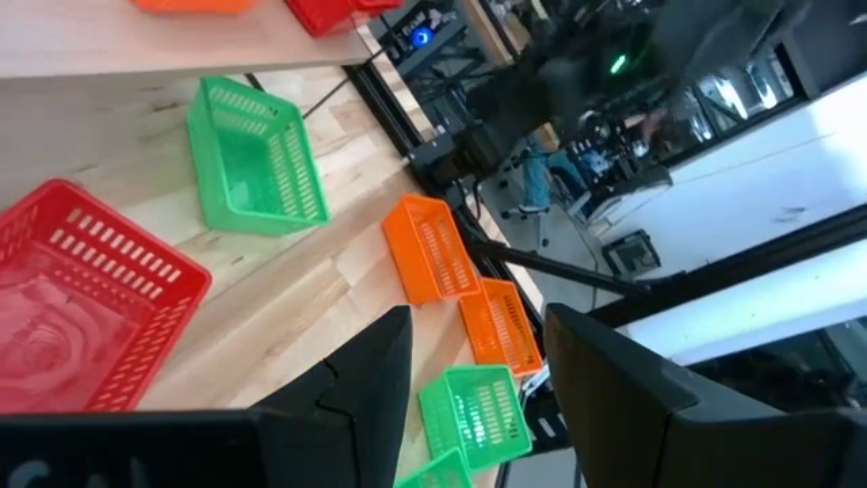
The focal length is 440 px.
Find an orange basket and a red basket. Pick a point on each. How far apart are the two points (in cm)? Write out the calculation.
Orange basket: at (492, 309), depth: about 72.6 cm
Red basket: at (103, 290), depth: about 31.2 cm
Difference in the image plane: about 33.8 cm
Depth difference = 72.6 - 31.2 = 41.4 cm
Total distance = sqrt(difference in the image plane^2 + depth difference^2) = sqrt(33.8^2 + 41.4^2) = 53.4 cm
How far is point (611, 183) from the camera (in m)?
2.52
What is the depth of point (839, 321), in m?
3.82
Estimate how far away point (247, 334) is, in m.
0.39
